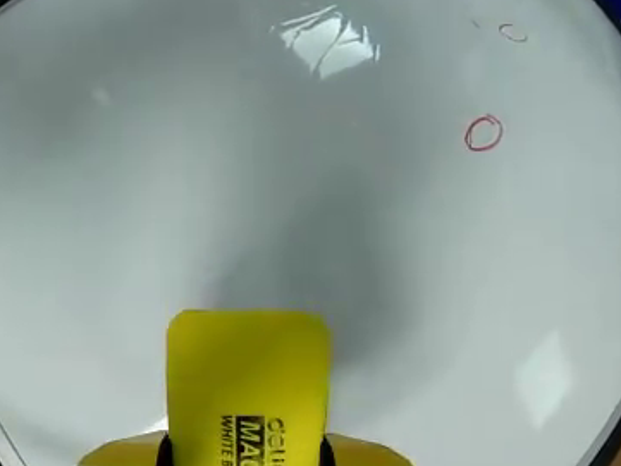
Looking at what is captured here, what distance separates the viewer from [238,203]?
176mm

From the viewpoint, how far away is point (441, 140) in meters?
0.208

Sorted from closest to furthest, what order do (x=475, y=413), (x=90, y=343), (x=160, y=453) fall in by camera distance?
1. (x=160, y=453)
2. (x=90, y=343)
3. (x=475, y=413)

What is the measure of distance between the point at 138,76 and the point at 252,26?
0.078 m

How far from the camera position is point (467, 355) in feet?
0.595

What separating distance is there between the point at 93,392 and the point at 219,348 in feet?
0.348

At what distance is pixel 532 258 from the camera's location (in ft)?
0.671

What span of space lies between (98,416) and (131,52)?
0.697ft

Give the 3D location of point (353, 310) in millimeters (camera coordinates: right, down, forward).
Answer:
(22, 37, 174)

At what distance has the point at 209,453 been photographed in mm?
80

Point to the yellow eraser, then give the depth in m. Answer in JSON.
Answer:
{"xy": [248, 377], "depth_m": 0.089}

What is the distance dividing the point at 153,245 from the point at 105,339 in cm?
5.3

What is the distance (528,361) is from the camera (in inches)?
7.45

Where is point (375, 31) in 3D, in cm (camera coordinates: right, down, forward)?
(5.0, -13.9, 22.1)

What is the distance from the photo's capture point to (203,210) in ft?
0.564

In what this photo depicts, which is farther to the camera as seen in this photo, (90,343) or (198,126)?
(198,126)

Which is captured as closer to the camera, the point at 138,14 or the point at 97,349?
the point at 97,349

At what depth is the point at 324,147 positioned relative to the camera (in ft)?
0.628
